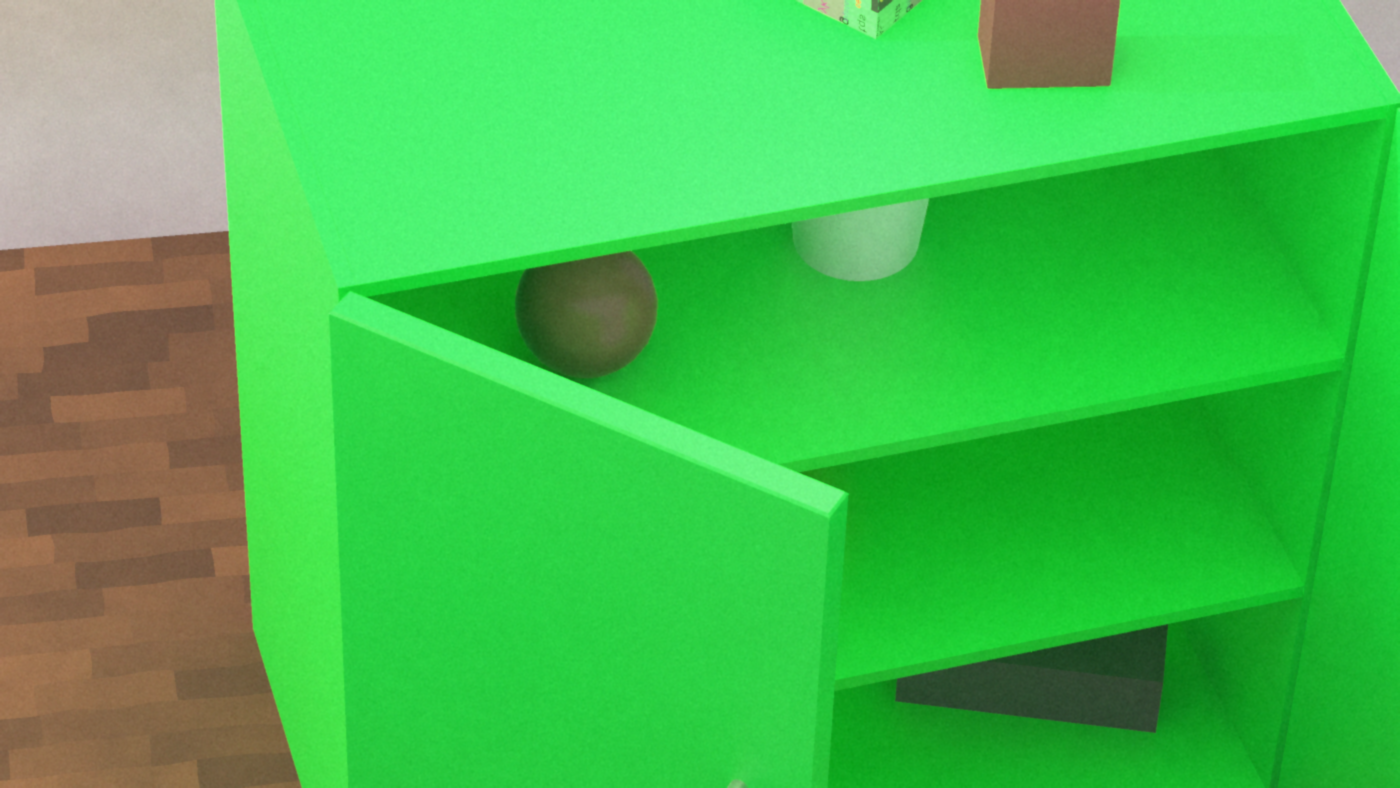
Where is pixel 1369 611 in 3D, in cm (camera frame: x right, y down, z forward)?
(27.4, 8.9, 179.4)

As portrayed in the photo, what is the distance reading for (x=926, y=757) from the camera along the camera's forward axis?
1963mm

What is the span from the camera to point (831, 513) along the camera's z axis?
1.511 meters

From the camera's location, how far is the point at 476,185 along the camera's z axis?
5.352 ft

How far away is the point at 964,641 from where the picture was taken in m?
1.833

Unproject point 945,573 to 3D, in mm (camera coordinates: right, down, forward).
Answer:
(104, 76, 1862)

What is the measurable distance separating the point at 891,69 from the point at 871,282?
5.30 inches

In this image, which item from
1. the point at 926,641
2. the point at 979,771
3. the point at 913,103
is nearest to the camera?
the point at 913,103

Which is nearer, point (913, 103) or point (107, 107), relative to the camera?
point (913, 103)

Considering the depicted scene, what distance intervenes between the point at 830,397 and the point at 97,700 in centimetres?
42.5

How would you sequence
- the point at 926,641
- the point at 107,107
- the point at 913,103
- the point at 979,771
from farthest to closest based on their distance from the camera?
the point at 107,107 → the point at 979,771 → the point at 926,641 → the point at 913,103

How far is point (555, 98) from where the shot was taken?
1.670 metres

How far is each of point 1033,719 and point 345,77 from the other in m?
0.497

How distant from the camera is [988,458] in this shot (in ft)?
6.278

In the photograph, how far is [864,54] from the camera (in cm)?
169.4

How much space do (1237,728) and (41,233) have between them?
0.730 meters

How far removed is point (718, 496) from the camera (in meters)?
1.533

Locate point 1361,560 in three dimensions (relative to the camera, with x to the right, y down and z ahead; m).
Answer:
(0.271, 0.068, 1.795)

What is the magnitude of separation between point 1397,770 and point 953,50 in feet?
1.159

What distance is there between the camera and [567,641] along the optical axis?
1.625 metres

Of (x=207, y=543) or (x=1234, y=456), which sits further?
(x=207, y=543)

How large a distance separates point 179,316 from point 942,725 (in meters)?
0.456
